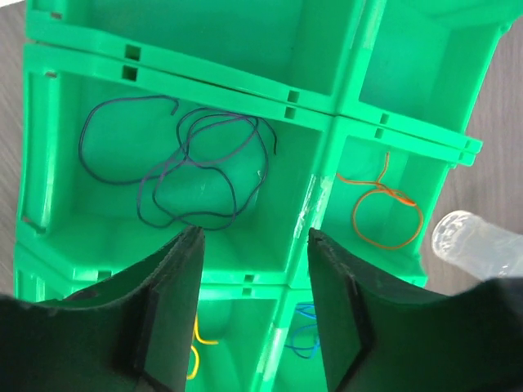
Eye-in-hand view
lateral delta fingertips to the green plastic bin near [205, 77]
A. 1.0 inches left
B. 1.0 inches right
A. 1.0 inches left
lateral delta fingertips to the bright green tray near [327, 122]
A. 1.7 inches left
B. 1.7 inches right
B. 1.7 inches right
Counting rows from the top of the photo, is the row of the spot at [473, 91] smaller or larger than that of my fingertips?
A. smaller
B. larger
A. smaller
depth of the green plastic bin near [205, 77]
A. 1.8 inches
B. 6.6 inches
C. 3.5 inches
B. 6.6 inches
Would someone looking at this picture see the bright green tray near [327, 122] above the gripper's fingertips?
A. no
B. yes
B. yes
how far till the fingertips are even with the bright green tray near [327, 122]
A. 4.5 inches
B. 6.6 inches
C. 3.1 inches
C. 3.1 inches
